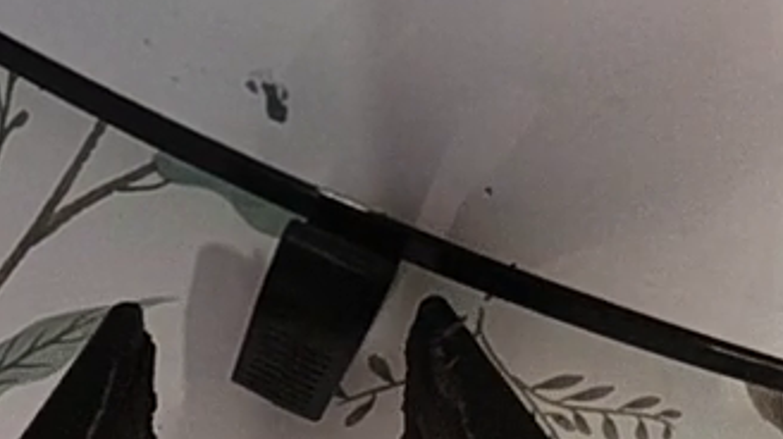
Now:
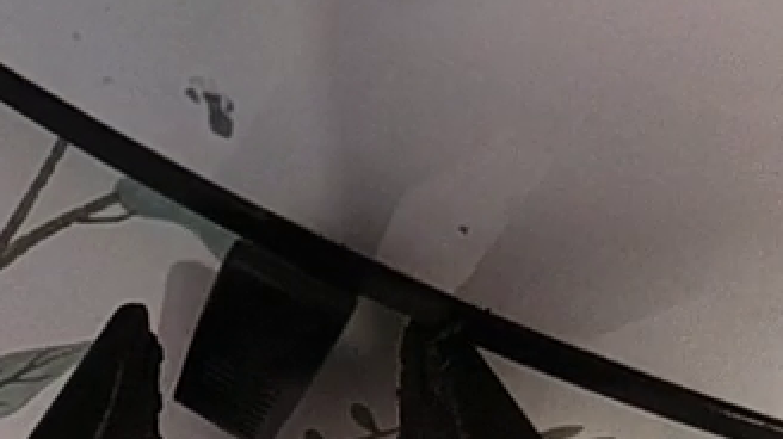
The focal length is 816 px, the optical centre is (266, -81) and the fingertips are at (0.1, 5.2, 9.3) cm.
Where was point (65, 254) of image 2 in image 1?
[106, 220]
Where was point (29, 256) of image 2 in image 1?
[72, 224]
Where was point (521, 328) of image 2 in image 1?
[540, 280]
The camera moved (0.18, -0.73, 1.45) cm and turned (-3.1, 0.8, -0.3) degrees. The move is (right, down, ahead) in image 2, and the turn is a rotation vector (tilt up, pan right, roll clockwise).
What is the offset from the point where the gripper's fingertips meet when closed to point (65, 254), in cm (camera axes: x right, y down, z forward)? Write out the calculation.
Same point in image 1: (106, 220)
Lens distortion: too large to triangulate
Depth by eye ≈ 10.7 cm
Right of the camera ≈ -2.9 cm
Down from the camera ≈ 4.8 cm
From the fingertips = (right, down, depth) - fingertips = (-2.9, 4.8, 10.7) - (0.1, 5.2, 9.3) = (-3.0, -0.4, 1.4) cm
Between the fingers? maybe
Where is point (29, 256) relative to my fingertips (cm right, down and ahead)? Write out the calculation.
Same point in image 1: (72, 224)
Lens distortion: too large to triangulate
Depth by eye ≈ 10.8 cm
Right of the camera ≈ -3.4 cm
Down from the camera ≈ 4.9 cm
From the fingertips = (right, down, depth) - fingertips = (-3.4, 4.9, 10.8) - (0.1, 5.2, 9.3) = (-3.5, -0.3, 1.5) cm
Between the fingers? maybe
